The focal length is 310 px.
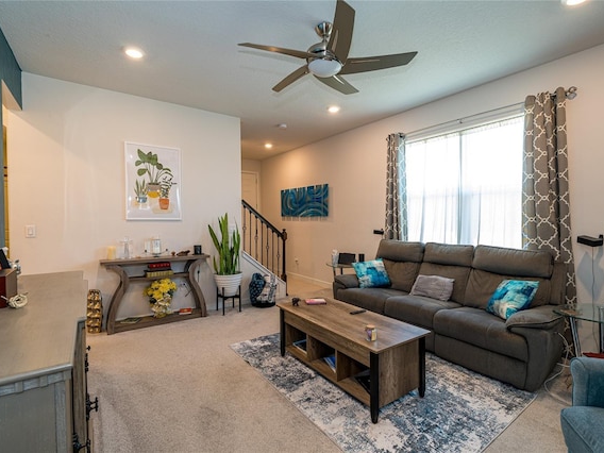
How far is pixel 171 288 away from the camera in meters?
3.83

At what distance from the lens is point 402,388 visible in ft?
7.03

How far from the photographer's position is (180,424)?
6.41 ft

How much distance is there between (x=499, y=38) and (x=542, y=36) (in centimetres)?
35

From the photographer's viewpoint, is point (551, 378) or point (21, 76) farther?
point (21, 76)

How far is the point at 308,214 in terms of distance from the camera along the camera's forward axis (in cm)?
612

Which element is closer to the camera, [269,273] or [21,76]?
[21,76]

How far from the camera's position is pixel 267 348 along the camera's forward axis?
10.0ft

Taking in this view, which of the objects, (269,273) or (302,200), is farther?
(302,200)

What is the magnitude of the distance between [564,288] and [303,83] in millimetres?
3241

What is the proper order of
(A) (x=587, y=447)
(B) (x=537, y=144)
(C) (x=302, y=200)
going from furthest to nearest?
1. (C) (x=302, y=200)
2. (B) (x=537, y=144)
3. (A) (x=587, y=447)

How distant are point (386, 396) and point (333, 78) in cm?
240

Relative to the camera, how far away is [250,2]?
7.00 feet

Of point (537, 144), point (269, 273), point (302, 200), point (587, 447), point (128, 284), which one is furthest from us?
point (302, 200)

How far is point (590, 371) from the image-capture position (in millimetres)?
1452

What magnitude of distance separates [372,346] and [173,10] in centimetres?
272

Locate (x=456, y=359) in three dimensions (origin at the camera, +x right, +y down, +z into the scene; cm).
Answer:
(136, 117, 268)

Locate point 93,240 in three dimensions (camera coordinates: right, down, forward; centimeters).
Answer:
(-246, 17, 361)

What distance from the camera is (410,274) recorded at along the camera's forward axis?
3795 mm

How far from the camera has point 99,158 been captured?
3639mm

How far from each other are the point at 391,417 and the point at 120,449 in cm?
164

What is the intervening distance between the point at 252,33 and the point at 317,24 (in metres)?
0.54

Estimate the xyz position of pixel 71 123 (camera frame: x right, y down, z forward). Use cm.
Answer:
(-260, -116, 347)
